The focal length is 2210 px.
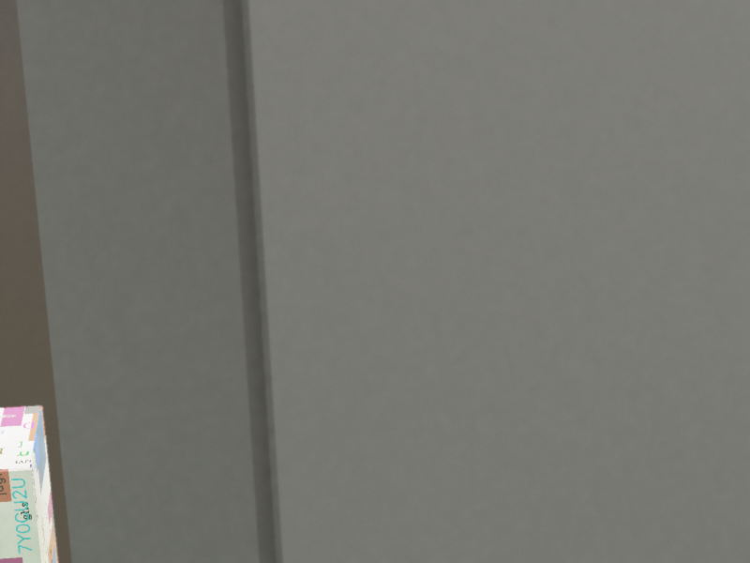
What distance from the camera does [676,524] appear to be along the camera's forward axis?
46.6 cm

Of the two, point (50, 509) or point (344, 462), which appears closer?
point (344, 462)

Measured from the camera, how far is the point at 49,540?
0.965m

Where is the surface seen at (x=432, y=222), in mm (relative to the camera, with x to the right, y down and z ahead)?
(11, -11, 424)

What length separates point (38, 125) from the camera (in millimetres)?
615

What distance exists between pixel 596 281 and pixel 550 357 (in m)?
0.018

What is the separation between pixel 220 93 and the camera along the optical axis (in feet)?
1.355

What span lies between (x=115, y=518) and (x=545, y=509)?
17.5 cm

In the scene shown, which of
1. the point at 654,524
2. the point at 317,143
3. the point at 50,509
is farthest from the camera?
the point at 50,509

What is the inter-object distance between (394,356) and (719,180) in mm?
75

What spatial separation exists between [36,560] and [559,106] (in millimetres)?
552

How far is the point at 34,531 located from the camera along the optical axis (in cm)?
92.1

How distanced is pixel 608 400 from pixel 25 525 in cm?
51.3

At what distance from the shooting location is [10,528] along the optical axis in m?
0.919

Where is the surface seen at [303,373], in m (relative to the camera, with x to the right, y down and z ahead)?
(-0.014, 0.018, 0.426)

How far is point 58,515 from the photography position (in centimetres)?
284.9

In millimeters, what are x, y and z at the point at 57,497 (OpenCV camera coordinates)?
(-407, 277, 2840)

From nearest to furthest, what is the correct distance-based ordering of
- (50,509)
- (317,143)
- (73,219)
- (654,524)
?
(317,143) < (654,524) < (73,219) < (50,509)

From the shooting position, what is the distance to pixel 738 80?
1.432 ft

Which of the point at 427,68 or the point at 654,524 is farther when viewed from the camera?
the point at 654,524

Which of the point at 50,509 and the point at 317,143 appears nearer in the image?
the point at 317,143

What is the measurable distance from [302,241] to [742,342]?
0.329ft

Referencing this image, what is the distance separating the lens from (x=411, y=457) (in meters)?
0.439
